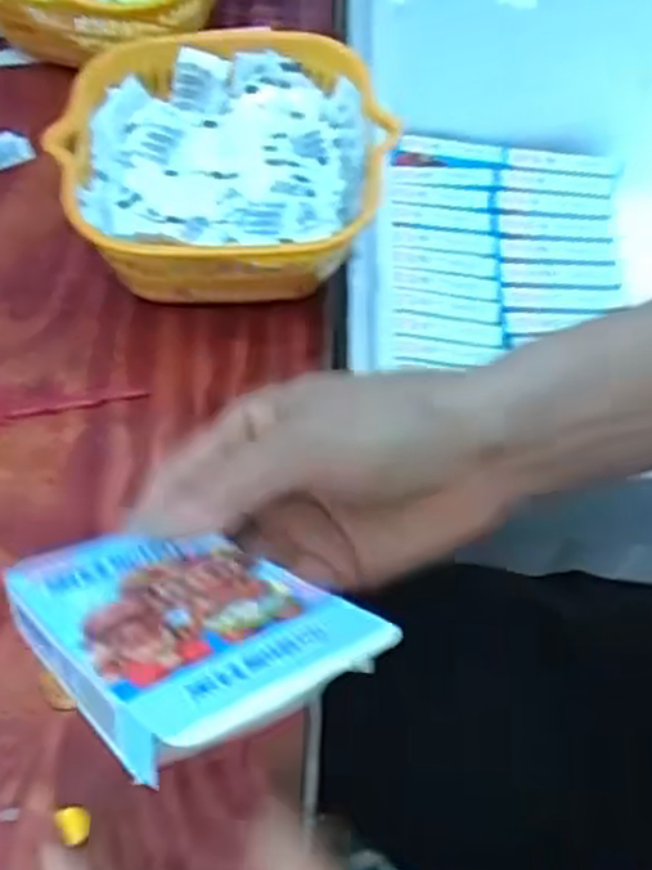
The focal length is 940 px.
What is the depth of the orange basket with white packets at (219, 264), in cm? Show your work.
Endpoints: (41, 138), (398, 138)
Physical span ≈ 16.7 cm
Apparent span = 398 − 41 = 357 px
Distance from the camera = focal length × physical span ÷ apparent span = 940 × 16.7 ÷ 357 = 44.0 cm
